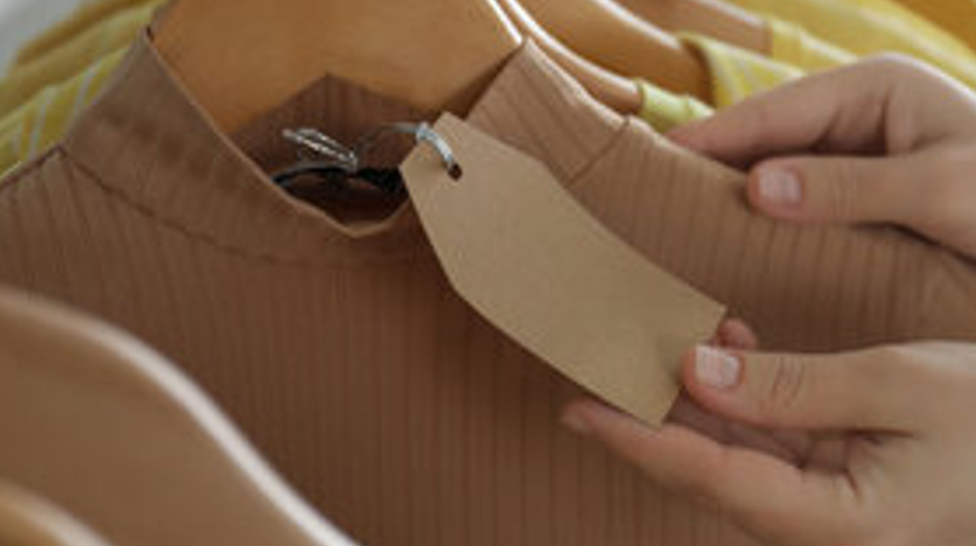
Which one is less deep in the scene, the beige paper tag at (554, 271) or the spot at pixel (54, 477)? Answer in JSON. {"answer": "spot at pixel (54, 477)"}
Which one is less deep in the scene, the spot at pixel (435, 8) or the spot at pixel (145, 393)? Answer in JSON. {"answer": "spot at pixel (145, 393)"}
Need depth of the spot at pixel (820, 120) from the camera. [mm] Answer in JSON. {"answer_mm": 992}
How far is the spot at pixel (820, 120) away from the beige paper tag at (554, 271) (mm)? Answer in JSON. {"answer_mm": 129}
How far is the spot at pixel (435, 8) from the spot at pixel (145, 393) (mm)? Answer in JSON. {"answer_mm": 225}
